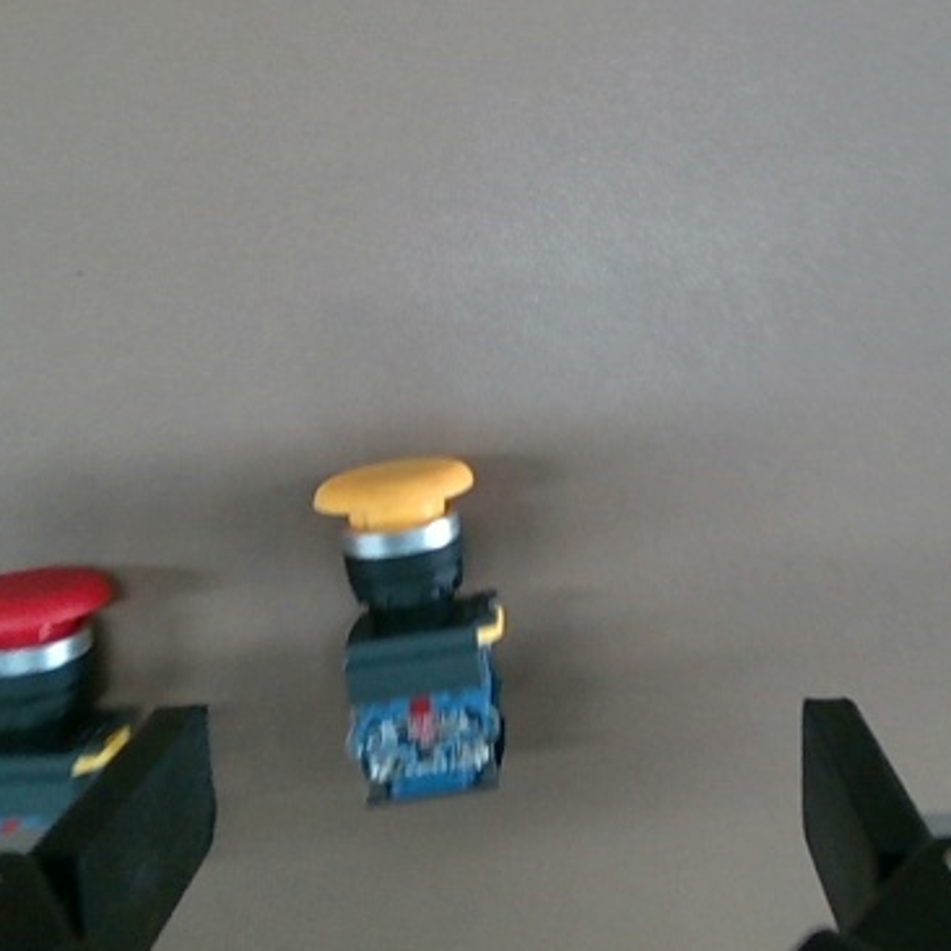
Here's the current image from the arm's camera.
(1) For the fingers to point straight at the yellow cap, how much horizontal and vertical travel is needed?
Solution: left: 0.031 metres and up: 0.016 metres
(2) The button at pixel <42, 604>: left or right of the hand?
Solution: left
(3) Is the yellow cap still farther away than 0.06 metres along the line the tool tip is pointing?
Solution: yes
(4) Need depth of the button at pixel <42, 604> from the camera.
Solution: 0.243 metres
